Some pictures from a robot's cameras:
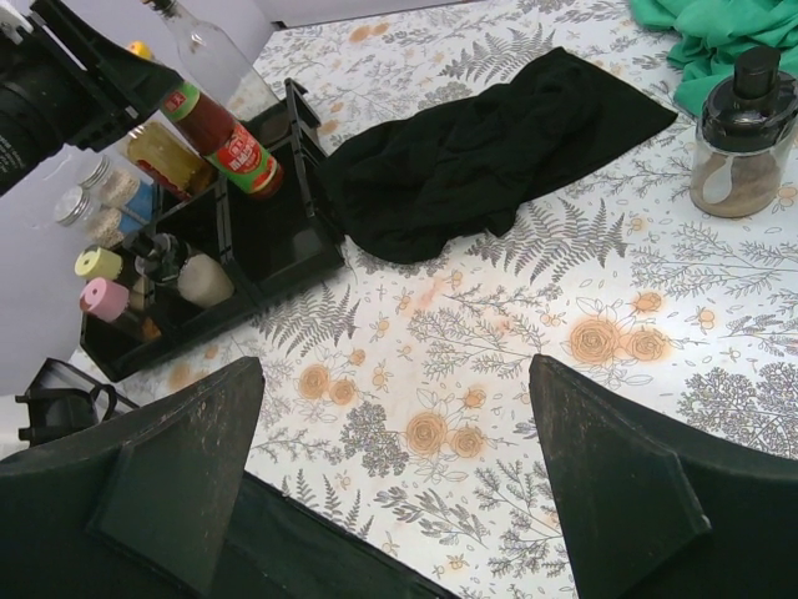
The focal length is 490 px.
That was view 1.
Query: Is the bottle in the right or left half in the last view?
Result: right
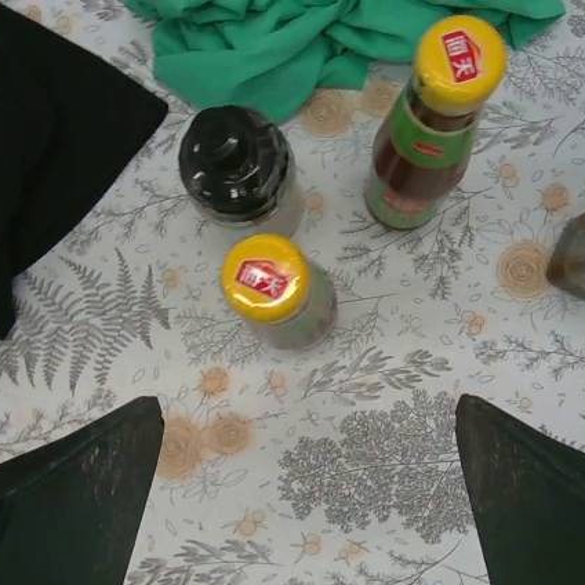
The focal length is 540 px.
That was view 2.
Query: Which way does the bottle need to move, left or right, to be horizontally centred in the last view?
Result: left
